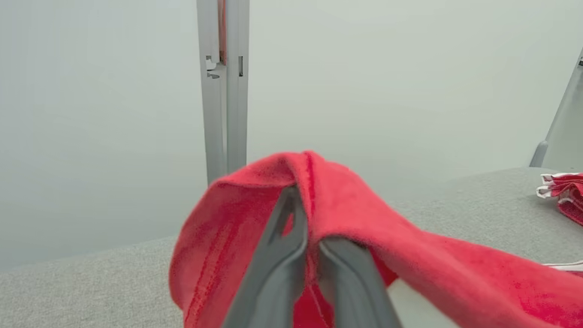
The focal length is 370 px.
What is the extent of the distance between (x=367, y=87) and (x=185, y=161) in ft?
1.278

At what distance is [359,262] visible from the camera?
0.253 feet

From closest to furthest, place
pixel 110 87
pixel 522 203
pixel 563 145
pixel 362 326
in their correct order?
pixel 362 326, pixel 522 203, pixel 110 87, pixel 563 145

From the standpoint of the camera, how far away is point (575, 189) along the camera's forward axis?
469mm

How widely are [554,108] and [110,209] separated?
119.6 centimetres

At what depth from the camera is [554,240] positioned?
0.432 metres

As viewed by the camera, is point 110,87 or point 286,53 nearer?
point 110,87

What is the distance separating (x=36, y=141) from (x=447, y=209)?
607 millimetres

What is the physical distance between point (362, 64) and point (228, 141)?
304 millimetres

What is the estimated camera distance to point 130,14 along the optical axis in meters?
0.529

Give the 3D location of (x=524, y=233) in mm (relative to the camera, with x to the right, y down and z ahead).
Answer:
(291, 87, 442)

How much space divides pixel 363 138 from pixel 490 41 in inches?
14.91

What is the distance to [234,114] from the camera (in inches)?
26.21

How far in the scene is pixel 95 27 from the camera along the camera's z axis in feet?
1.699

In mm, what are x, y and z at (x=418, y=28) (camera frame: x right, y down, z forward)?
(260, -278, 738)

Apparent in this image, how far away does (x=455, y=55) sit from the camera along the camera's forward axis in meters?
0.811

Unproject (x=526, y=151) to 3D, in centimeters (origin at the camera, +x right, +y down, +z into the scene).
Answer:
(72.4, -4.0, 109.5)

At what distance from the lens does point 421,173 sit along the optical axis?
94.2 centimetres

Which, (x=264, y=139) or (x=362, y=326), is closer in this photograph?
(x=362, y=326)

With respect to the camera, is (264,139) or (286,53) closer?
(286,53)

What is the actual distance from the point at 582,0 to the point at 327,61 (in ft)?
2.458

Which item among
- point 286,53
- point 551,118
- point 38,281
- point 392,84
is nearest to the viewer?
point 38,281

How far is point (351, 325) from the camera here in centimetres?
6.5
